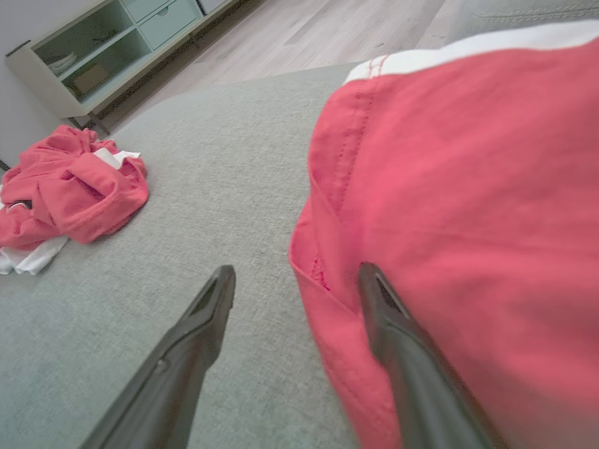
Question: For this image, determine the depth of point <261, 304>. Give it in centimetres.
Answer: 13.7 cm

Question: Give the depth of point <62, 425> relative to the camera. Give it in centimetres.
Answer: 14.0 cm

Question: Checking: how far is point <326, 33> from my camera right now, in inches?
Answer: 57.8 in

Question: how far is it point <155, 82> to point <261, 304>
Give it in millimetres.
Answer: 2361 mm

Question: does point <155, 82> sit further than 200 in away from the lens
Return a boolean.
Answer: false

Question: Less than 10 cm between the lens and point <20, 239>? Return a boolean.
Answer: false

